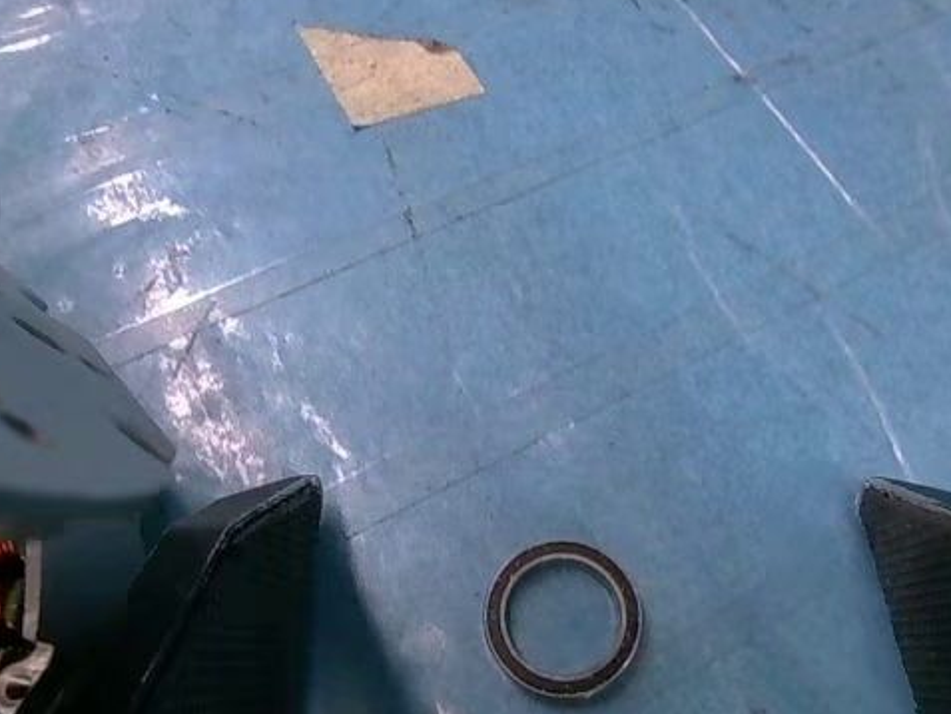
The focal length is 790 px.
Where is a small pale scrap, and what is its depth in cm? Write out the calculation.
Location: (379, 78)
Endpoints: (324, 76), (479, 94)
Apparent size = sqrt((479 - 324)**2 + (94 - 76)**2) = 156 px
Physical size ~ 2.8 cm
Distance = focal length * physical size / apparent size = 790 * 2.8 / 156 = 14.2 cm
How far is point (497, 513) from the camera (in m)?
0.109
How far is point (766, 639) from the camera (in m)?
0.103
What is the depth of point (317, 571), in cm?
10.1
